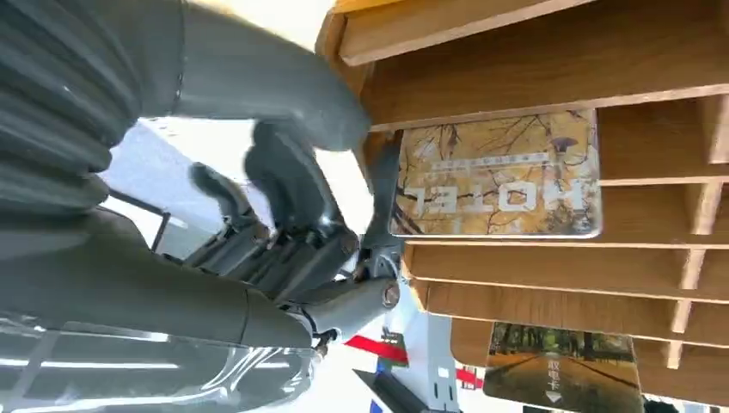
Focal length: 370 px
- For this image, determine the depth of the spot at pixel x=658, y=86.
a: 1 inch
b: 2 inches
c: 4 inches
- c
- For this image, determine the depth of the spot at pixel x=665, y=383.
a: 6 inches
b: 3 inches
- a
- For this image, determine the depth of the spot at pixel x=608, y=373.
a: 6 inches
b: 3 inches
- a
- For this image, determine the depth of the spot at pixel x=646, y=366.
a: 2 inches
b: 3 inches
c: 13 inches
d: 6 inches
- d
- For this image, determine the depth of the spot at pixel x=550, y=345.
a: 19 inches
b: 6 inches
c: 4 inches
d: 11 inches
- b
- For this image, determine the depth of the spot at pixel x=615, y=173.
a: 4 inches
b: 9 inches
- a
